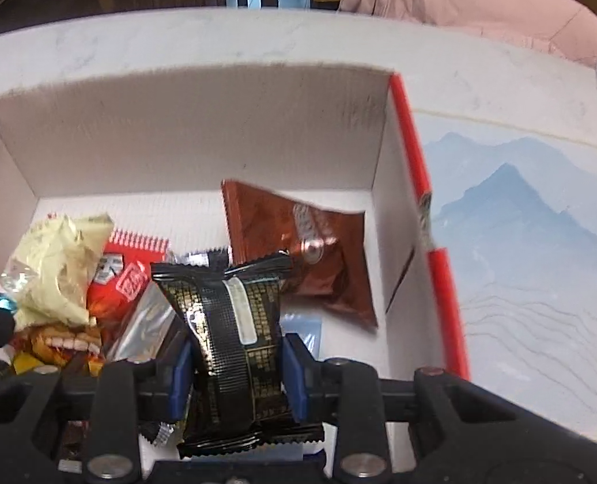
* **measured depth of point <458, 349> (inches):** 5.8
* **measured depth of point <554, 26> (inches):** 19.9
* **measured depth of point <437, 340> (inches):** 6.3
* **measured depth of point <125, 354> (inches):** 8.5
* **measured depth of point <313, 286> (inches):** 9.2
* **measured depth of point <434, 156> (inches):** 13.7
